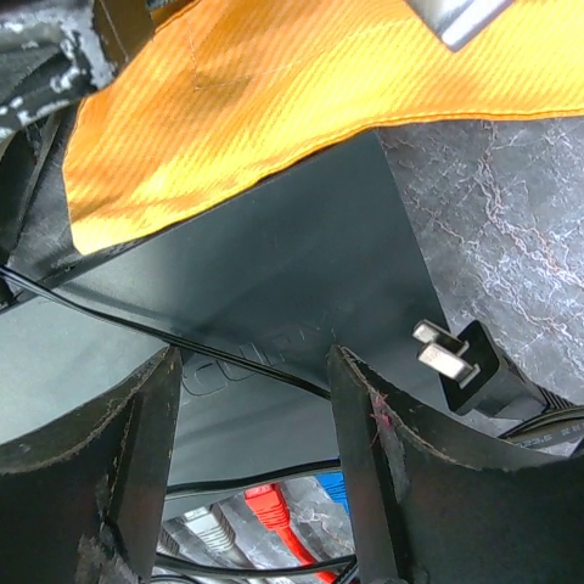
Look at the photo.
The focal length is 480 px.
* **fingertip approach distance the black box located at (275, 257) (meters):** 0.019
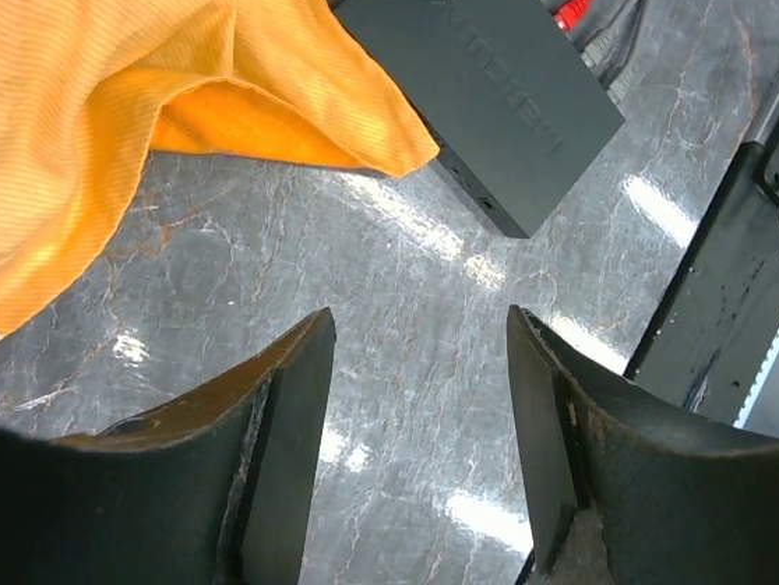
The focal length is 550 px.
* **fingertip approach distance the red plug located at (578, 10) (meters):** 0.237
